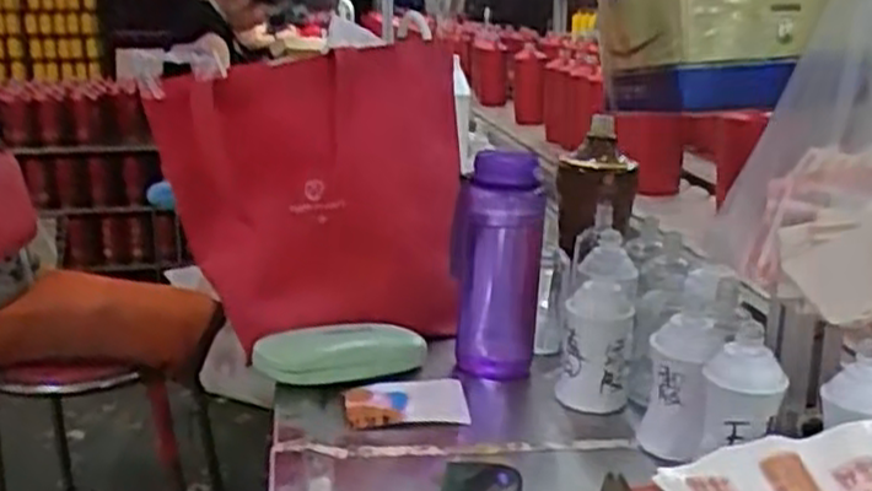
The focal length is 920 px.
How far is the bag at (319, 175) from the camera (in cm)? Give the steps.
Edge pixels: (161, 165), (459, 165)
Real size ≈ 27.7 cm
Size in pixels = 459 − 161 = 298 px
Depth = focal length × real size / size in pixels = 920 × 27.7 / 298 = 85.5 cm
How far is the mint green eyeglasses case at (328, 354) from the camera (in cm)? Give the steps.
Edge pixels: (251, 362), (427, 345)
Real size ≈ 15.1 cm
Size in pixels = √((427 − 251)² + (362 − 345)²) = 177 px
Depth = focal length × real size / size in pixels = 920 × 15.1 / 177 = 78.5 cm
